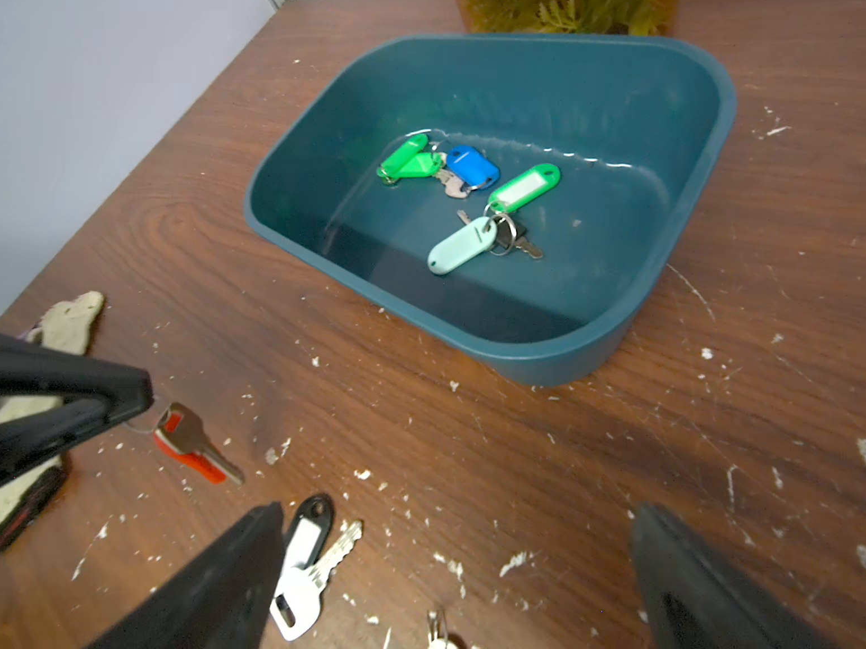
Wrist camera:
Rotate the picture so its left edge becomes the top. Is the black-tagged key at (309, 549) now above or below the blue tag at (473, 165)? above
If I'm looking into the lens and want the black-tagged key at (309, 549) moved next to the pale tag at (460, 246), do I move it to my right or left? left
